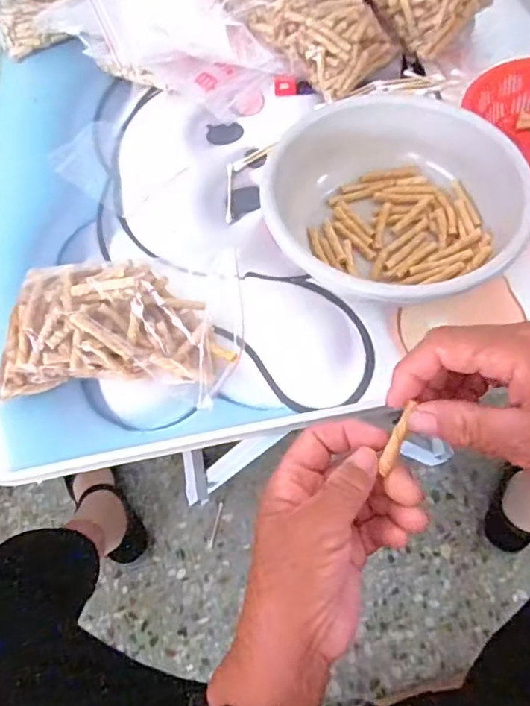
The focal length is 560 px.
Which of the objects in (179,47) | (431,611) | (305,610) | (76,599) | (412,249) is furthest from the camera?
(431,611)

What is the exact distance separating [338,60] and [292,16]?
59 mm

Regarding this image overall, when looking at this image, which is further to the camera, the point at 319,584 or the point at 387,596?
the point at 387,596

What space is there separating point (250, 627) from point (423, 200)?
35.5 centimetres

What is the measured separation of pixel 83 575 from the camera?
64.3 centimetres

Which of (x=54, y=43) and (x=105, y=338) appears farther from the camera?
(x=54, y=43)

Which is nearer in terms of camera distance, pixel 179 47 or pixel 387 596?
pixel 179 47

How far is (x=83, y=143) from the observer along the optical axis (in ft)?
1.817

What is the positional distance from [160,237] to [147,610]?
59.1 centimetres

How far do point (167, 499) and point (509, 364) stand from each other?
2.426ft

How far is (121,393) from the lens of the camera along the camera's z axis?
412mm

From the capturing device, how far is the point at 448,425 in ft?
0.871

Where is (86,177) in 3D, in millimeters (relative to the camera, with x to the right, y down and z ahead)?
(-170, -168, 527)

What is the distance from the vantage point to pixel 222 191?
1.641 ft

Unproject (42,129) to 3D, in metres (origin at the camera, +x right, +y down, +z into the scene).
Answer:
(-0.231, -0.232, 0.573)

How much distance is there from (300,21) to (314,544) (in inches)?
18.90

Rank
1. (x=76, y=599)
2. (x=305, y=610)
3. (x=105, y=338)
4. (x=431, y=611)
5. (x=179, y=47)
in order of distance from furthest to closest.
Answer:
1. (x=431, y=611)
2. (x=76, y=599)
3. (x=179, y=47)
4. (x=105, y=338)
5. (x=305, y=610)

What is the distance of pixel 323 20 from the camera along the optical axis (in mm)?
525

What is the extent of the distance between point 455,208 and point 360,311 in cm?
11.8

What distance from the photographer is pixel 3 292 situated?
0.461 meters

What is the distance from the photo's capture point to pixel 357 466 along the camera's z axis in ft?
0.966

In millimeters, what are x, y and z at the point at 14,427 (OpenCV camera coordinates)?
(-182, 54, 401)

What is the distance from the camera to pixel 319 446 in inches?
12.28
